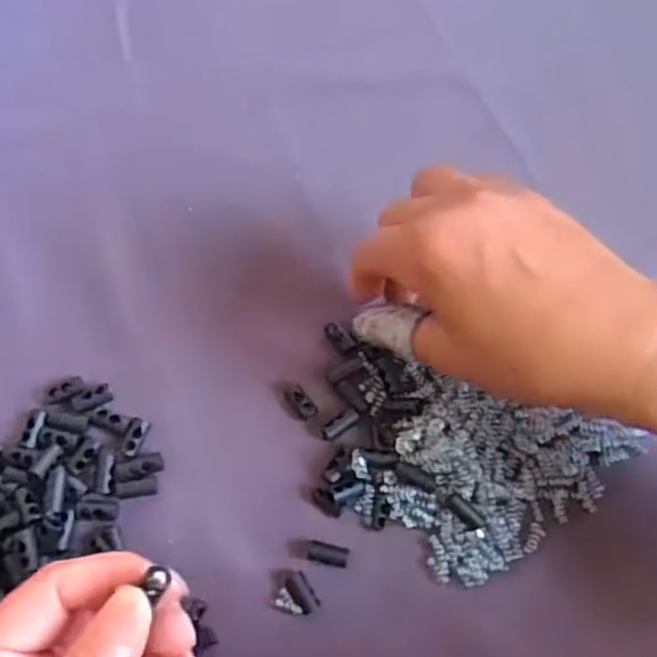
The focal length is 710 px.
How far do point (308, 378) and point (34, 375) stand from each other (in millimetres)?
133

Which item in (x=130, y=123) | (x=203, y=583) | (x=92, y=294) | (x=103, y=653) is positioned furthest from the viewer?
(x=130, y=123)

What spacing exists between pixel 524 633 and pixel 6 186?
0.338 m

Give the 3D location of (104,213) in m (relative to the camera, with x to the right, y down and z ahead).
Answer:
(-0.119, -0.061, 0.377)

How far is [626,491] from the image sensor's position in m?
0.342

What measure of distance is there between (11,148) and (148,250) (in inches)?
3.84

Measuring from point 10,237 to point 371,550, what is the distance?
240 millimetres

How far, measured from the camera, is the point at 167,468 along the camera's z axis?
335 millimetres

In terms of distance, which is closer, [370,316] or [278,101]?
[370,316]

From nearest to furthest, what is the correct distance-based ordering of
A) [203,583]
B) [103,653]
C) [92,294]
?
[103,653], [203,583], [92,294]

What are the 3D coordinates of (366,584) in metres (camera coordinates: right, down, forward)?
(0.017, 0.115, 0.320)

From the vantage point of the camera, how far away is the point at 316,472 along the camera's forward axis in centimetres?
33.7

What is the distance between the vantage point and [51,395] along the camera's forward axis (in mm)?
341

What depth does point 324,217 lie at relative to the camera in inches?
15.11

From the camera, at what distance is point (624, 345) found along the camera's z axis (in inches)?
9.55

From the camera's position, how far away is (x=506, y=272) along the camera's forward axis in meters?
0.256

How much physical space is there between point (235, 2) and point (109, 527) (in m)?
0.299

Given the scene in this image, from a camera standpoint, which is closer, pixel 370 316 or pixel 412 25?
pixel 370 316

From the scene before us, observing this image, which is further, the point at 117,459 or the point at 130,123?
the point at 130,123

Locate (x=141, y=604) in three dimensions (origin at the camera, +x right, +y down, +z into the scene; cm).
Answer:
(-6.0, 8.8, 22.6)

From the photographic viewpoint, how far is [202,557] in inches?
12.68

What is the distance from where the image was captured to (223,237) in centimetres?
37.8

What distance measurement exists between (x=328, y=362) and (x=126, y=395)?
100 mm
